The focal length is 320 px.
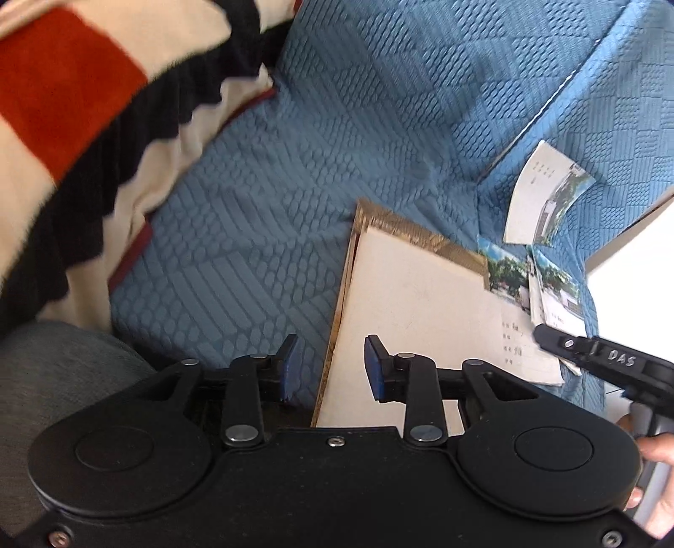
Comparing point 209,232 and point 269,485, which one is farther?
point 209,232

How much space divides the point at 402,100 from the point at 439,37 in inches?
4.33

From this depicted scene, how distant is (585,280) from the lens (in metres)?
0.538

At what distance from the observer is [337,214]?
1.058ft

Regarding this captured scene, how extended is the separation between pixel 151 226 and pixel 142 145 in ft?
0.231

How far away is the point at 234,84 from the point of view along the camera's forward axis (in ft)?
0.966

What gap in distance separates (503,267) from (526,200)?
12.6 cm

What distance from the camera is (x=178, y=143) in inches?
9.46

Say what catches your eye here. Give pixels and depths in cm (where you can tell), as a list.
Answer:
- blue quilted cover [337, 105]: 39.9 cm
- white lid [416, 302]: 29.5 cm
- gold-edged box [416, 237]: 34.6 cm
- grey cushion [45, 379]

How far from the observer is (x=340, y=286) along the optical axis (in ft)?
0.911

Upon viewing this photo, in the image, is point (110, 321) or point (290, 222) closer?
point (110, 321)

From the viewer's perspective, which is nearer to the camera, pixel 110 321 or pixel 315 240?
pixel 110 321

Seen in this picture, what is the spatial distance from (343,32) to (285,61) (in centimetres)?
9.1

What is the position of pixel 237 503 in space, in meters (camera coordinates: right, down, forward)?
(-0.017, 0.040, 0.039)

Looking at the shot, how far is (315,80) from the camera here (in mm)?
381

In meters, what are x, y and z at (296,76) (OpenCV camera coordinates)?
(-0.058, -0.263, 0.379)

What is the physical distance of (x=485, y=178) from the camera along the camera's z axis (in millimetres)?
446

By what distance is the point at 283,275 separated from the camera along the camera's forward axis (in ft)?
0.874
